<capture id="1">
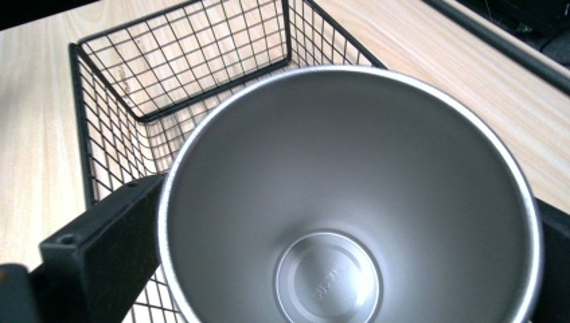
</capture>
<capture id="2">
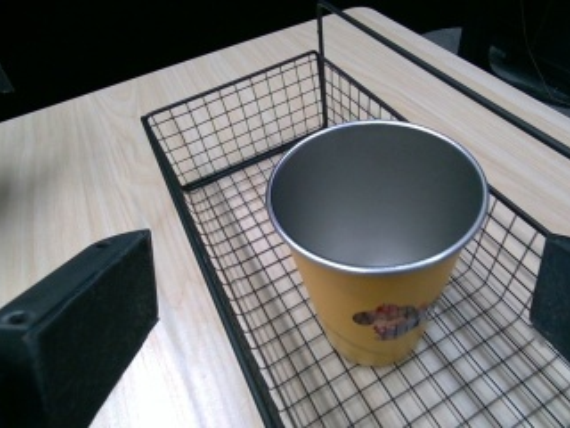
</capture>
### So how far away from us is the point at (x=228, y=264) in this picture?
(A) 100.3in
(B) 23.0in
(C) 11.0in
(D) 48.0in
C

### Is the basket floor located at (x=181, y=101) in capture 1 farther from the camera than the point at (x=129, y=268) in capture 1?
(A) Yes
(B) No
A

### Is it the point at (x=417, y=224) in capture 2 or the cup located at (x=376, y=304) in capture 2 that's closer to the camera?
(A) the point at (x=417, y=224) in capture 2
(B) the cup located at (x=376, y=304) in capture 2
B

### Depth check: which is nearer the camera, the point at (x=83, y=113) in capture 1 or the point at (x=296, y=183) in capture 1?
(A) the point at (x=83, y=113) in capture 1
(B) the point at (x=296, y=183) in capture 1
B

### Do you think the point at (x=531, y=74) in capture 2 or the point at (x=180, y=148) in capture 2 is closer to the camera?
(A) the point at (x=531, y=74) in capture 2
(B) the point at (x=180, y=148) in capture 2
B

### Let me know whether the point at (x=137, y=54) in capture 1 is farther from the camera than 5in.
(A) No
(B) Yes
B

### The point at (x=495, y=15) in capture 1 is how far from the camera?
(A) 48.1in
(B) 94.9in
A

